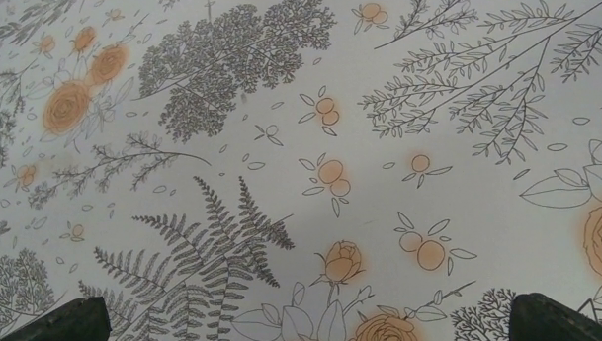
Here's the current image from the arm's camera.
- What depth would a depth sensor at the camera report for the spot at (573,84)?
Options: 18.8 centimeters | 26.8 centimeters
- 18.8 centimeters
- Does the spot at (301,329) appear closer to the camera than the spot at (15,263) in this picture?
Options: No | Yes
- Yes
- When you look at this picture and think about how far things are from the camera, which would you say is nearer, the spot at (489,337) or the spot at (257,266)?
Options: the spot at (489,337) | the spot at (257,266)
- the spot at (489,337)
- Let me know the depth of the spot at (370,8).
Options: 15.7 centimeters | 23.7 centimeters
- 23.7 centimeters
